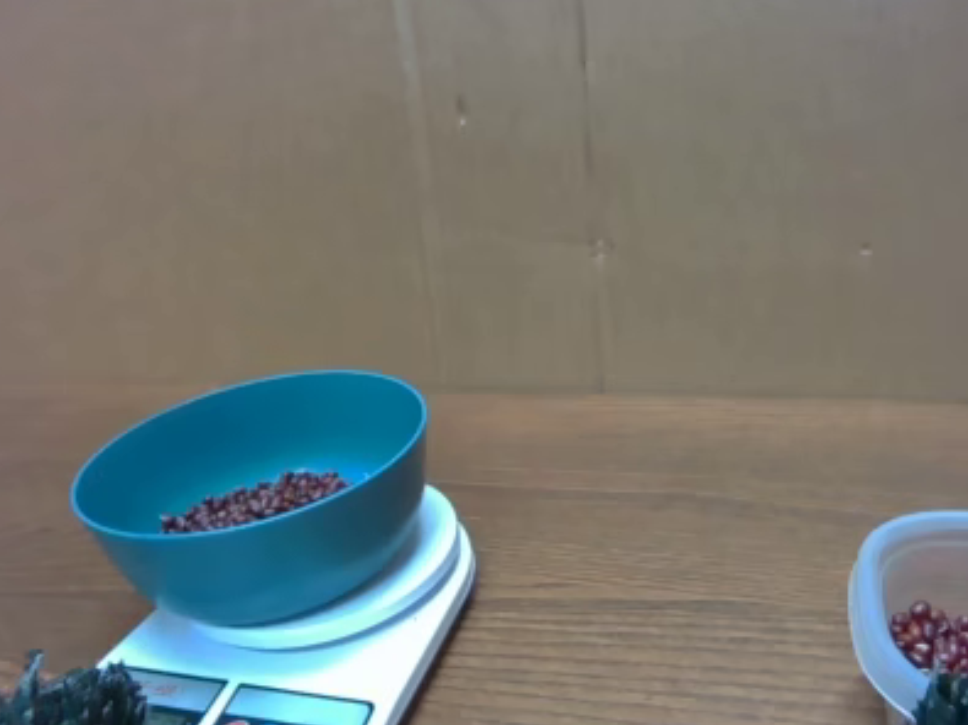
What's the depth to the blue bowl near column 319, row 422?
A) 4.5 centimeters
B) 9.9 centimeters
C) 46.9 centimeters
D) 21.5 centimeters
C

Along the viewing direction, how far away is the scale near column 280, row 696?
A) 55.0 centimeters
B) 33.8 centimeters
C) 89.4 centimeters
B

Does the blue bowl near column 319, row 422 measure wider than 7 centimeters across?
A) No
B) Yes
B

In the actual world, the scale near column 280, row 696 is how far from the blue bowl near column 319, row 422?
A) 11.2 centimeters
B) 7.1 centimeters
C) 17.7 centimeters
C

